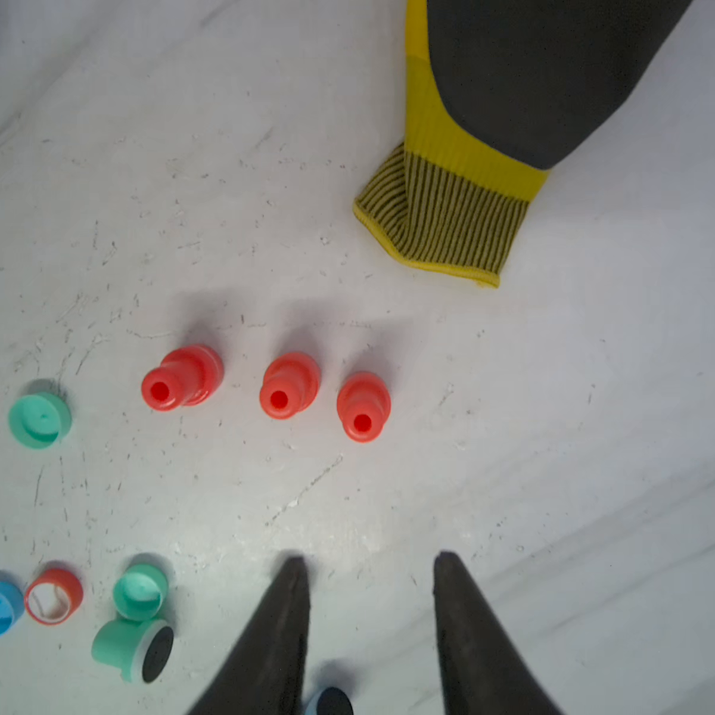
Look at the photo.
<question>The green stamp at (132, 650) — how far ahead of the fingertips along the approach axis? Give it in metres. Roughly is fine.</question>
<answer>approx. 0.05 m</answer>
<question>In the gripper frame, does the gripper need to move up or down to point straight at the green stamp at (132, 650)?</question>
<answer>down</answer>
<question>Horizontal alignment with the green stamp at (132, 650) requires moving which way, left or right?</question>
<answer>left</answer>
